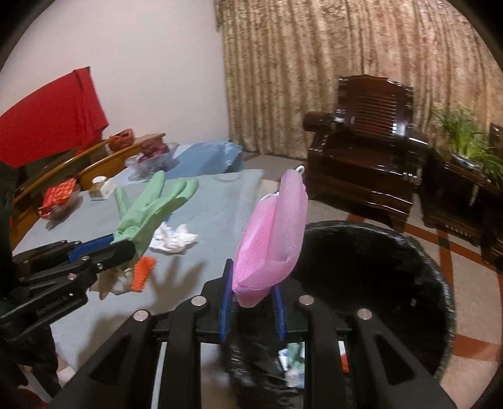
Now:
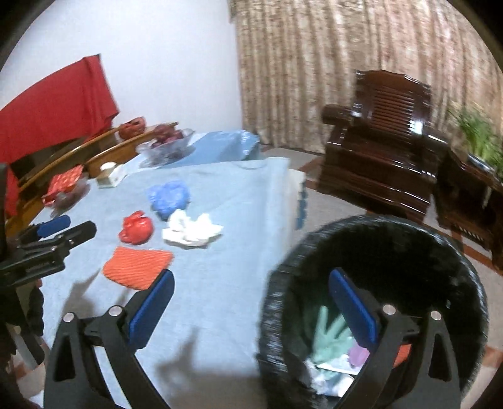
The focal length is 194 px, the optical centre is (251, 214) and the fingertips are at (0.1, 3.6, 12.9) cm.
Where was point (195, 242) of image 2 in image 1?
[174, 249]
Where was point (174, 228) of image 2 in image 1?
[157, 237]
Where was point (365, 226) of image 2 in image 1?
[323, 232]
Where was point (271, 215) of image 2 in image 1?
[239, 224]
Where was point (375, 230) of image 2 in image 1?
[335, 234]
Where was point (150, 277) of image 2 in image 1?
[138, 280]
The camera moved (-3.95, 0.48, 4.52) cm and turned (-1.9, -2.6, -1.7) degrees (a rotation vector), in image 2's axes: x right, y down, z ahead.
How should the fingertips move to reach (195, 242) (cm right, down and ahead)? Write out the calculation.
Same point in image 1: (174, 249)
Lens distortion: too large to triangulate
Depth by eye ≈ 29.3 cm
Right of the camera ≈ -8.8 cm
Down from the camera ≈ 4.4 cm
Offset = (right, down, depth) − fingertips = (-8.8, 4.4, 29.3) − (0.1, 3.6, 12.9) = (-8.9, 0.8, 16.4) cm
Between the fingers? no
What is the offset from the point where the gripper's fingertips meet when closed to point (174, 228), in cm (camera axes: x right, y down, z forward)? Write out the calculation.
Same point in image 1: (157, 237)
Lens distortion: small
Without the rotation = (157, 237) rotated by (1.9, 2.6, 1.7) degrees = (167, 227)
Parallax in x = 167 − 174 = -7 px, too small to triangulate
Depth by eye ≈ 32.2 cm
Right of the camera ≈ -13.7 cm
Down from the camera ≈ 2.5 cm
Offset = (right, down, depth) − fingertips = (-13.7, 2.5, 32.2) − (0.1, 3.6, 12.9) = (-13.8, -1.1, 19.3) cm
Between the fingers? no
